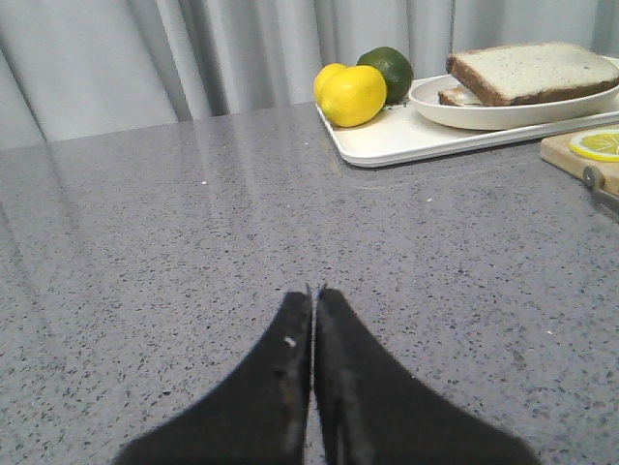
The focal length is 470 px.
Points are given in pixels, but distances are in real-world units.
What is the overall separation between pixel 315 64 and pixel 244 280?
483 mm

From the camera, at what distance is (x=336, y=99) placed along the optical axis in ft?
1.64

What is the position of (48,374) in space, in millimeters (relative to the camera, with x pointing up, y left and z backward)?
(-80, 128, -233)

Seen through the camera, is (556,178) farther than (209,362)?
Yes

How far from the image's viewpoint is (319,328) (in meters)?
0.10

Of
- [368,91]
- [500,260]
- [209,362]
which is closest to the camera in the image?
[209,362]

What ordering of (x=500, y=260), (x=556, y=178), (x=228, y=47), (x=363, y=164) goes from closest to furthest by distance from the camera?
(x=500, y=260) < (x=556, y=178) < (x=363, y=164) < (x=228, y=47)

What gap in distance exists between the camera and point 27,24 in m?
0.62

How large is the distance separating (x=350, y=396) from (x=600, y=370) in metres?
0.16

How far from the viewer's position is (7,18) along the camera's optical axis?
2.040 ft

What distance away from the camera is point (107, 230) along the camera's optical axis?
38.0 cm

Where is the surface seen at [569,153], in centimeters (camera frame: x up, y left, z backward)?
(4.1, -18.5, -34.1)

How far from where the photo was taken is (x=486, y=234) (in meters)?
0.28

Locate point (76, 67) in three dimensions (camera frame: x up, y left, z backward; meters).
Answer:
(0.194, 0.317, -0.649)

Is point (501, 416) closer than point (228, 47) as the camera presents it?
Yes

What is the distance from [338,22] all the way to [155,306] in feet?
1.80

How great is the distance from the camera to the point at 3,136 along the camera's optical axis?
672 mm

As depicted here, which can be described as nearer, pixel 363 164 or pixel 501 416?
pixel 501 416

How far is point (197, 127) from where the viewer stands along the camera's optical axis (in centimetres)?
64.1

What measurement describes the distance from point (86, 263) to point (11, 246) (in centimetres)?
9.5

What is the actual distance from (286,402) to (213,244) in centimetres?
26.6

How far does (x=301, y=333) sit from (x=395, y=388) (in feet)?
0.10

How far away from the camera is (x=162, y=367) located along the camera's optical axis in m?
0.23
